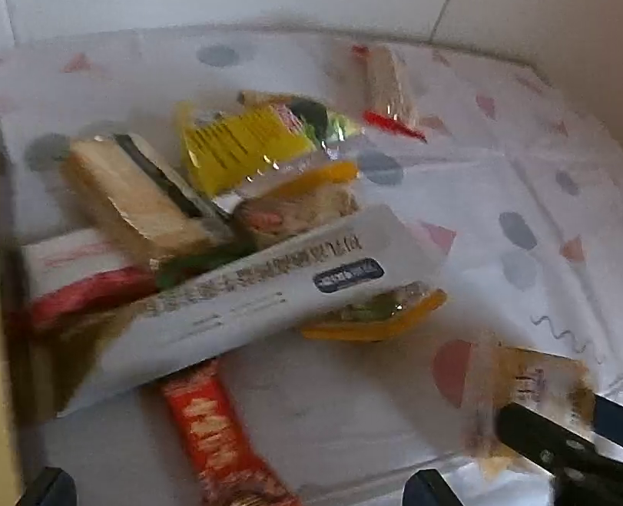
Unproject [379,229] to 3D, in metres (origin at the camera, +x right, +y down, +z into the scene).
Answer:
(0.029, -0.010, 0.202)

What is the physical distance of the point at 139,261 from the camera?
0.625ft

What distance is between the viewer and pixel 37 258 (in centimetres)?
18.5

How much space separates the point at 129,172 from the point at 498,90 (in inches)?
13.87

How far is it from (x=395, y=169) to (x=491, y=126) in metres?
0.13

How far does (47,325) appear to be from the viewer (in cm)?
16.7

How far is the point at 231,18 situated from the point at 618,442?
0.40 metres

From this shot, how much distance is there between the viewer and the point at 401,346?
22.3 centimetres

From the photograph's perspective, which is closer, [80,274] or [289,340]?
[80,274]

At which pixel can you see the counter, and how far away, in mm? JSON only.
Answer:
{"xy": [573, 237], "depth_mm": 316}

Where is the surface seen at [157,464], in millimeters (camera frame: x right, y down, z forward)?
(-59, 82, 163)

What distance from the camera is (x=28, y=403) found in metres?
0.15

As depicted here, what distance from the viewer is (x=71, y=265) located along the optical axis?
187 mm

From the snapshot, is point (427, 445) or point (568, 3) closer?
point (427, 445)

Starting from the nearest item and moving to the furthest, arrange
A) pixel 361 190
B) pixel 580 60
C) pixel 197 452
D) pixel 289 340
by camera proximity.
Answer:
pixel 197 452
pixel 289 340
pixel 361 190
pixel 580 60

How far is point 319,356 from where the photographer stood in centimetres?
20.9

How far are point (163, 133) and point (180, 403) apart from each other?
0.555 feet

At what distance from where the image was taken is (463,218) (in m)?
0.29
